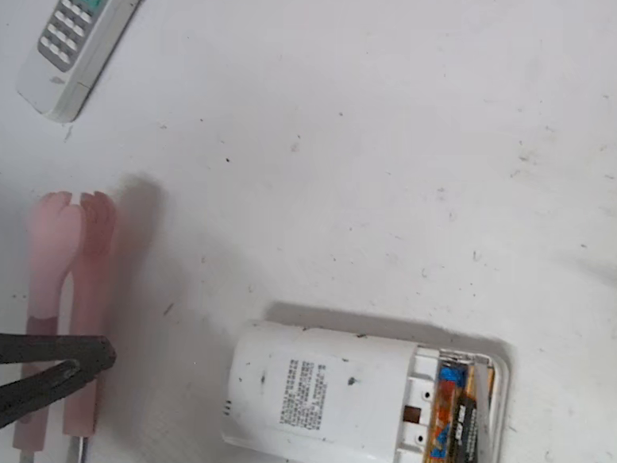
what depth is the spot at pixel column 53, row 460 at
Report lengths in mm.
Roughly 345 mm from the viewpoint.
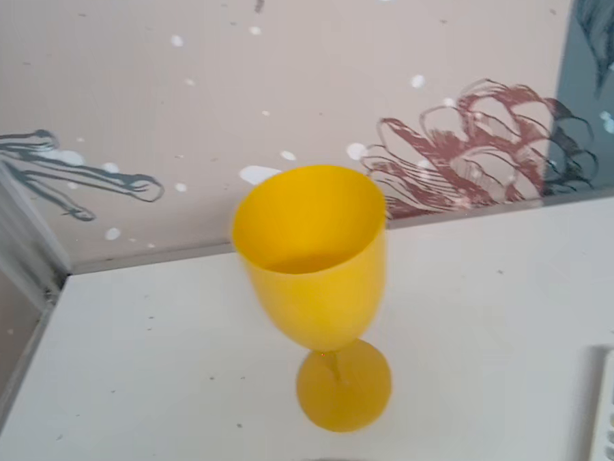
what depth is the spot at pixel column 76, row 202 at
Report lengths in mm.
Roughly 491 mm from the viewpoint.
